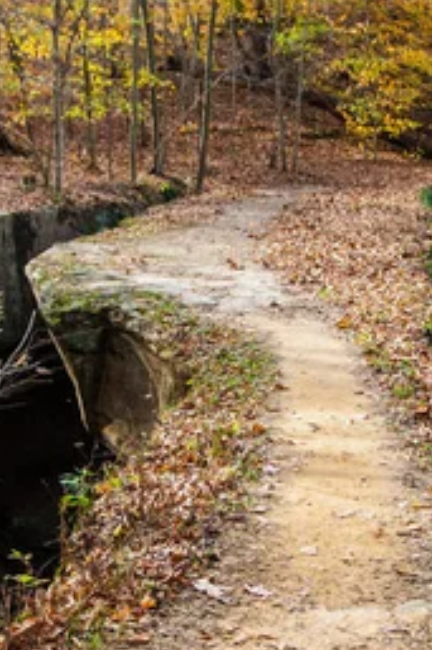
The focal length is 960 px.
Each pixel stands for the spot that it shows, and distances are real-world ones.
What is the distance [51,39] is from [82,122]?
286 inches

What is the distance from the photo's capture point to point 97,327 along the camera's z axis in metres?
10.1

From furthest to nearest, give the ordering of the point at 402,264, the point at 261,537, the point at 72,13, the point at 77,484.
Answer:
the point at 72,13
the point at 402,264
the point at 77,484
the point at 261,537

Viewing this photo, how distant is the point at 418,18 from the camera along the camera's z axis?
1932cm

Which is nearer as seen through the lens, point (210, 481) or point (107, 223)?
point (210, 481)

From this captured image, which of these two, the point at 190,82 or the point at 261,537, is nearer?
the point at 261,537

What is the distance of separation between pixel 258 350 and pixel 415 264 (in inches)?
165

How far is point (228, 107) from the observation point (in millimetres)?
25352

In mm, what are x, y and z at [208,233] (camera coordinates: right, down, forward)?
(-106, -1372, 14575)

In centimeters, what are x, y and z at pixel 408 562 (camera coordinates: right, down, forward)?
(104, 128, 509)

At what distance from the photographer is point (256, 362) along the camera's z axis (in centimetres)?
827

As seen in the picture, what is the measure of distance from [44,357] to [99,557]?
31.9 ft

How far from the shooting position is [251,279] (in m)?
11.4

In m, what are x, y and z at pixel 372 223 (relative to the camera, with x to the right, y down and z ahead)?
(2.43, -1.56, 14.77)

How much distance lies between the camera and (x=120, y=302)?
32.9ft

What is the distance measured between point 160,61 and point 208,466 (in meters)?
19.9

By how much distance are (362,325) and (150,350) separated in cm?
210

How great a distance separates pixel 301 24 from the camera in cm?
1948

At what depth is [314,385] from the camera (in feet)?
25.5

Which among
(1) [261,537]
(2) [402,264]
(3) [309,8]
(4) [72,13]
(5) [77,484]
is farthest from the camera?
(3) [309,8]

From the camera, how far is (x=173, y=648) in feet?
14.5

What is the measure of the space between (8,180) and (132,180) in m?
2.27

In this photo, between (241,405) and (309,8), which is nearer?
(241,405)
